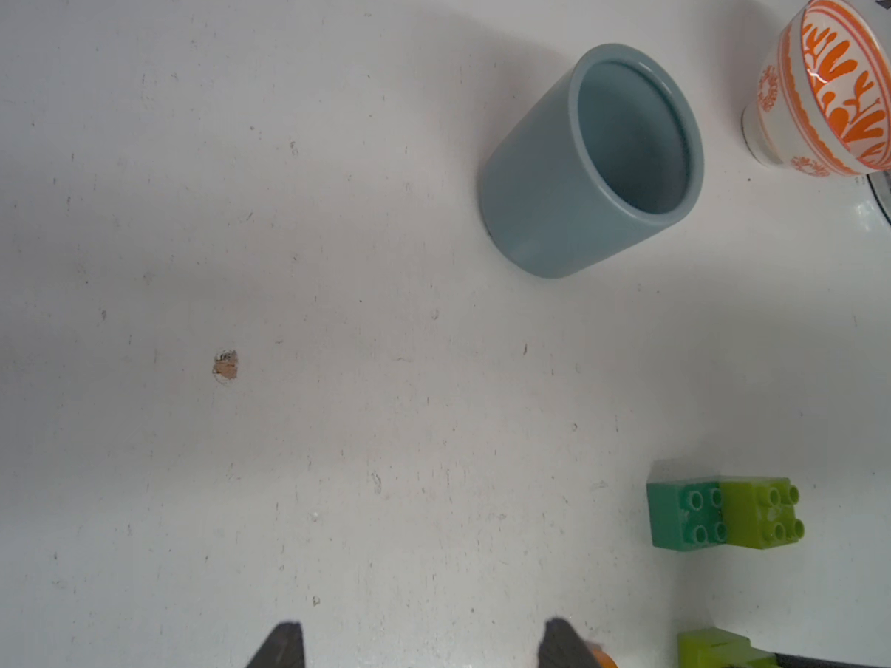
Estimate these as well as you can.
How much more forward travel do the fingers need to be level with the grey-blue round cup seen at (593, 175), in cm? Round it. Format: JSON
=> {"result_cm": 14}
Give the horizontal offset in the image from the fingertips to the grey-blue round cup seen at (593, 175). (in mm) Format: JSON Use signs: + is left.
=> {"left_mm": -77}
